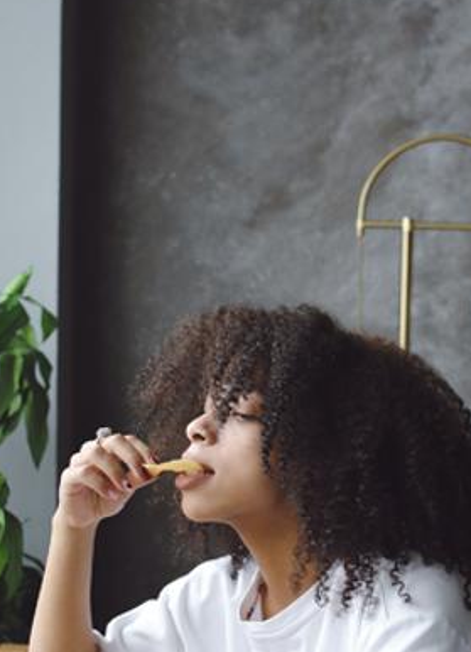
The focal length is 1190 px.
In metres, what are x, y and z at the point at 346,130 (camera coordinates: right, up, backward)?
(0.26, 0.45, -2.77)

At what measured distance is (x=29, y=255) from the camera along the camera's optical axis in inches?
99.0

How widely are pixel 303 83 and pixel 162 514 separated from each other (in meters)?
1.05

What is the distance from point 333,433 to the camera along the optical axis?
1309mm

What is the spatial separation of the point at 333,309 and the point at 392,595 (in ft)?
5.27

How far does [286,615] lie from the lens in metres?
1.28

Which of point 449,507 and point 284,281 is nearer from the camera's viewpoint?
point 449,507

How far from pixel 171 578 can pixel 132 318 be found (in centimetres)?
61

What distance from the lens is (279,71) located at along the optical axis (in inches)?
109

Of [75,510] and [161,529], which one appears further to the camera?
[161,529]

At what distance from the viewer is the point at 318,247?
2.77m

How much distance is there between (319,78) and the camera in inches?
109

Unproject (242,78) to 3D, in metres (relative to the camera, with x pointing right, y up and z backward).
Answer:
(0.02, 0.57, -2.77)

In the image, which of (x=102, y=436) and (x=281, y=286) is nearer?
(x=102, y=436)

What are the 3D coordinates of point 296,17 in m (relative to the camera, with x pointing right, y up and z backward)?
(0.14, 0.71, -2.78)

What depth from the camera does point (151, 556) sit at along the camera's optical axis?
2731 mm

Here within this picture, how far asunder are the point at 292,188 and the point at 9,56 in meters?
0.69

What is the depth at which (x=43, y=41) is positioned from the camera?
2523 millimetres

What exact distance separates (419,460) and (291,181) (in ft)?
5.12

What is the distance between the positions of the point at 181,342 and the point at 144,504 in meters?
1.31

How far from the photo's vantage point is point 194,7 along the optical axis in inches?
109
